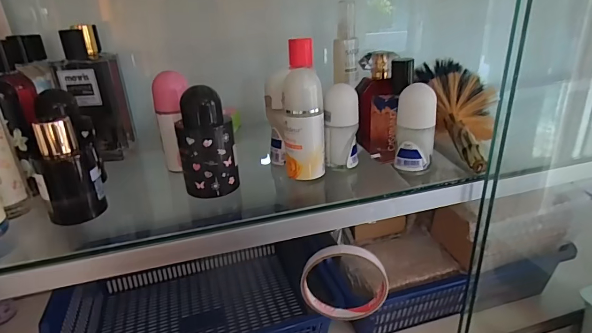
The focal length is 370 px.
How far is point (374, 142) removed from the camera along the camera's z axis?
407 mm

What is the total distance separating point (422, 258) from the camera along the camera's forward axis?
497mm

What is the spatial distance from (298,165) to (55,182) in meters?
0.214

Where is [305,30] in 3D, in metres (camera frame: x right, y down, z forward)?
(0.016, -0.232, 0.635)

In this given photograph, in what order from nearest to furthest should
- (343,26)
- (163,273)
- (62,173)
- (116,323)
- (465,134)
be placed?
(62,173)
(465,134)
(343,26)
(116,323)
(163,273)

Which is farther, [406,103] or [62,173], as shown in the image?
[406,103]

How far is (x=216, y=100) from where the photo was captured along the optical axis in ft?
1.128

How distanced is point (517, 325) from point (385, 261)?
0.194m

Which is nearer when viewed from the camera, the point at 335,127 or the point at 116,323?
the point at 335,127

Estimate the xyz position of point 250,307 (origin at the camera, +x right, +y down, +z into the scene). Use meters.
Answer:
(-0.069, 0.212, 0.559)

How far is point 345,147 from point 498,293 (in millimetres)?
370

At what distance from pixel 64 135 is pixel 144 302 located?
0.359 m

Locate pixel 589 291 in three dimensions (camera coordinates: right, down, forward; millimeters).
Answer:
(345, 147, 436)

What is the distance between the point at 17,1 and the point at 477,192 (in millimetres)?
639

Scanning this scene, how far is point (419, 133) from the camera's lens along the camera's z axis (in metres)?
0.366

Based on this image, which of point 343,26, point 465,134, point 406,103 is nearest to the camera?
point 406,103

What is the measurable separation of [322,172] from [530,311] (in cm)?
39.9

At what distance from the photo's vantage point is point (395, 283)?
1.535 feet

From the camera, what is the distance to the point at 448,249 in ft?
1.684

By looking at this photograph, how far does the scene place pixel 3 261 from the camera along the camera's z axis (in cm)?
31.8

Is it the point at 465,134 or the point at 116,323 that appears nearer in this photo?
the point at 465,134

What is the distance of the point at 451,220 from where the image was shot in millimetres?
505

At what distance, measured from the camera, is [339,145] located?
389 mm
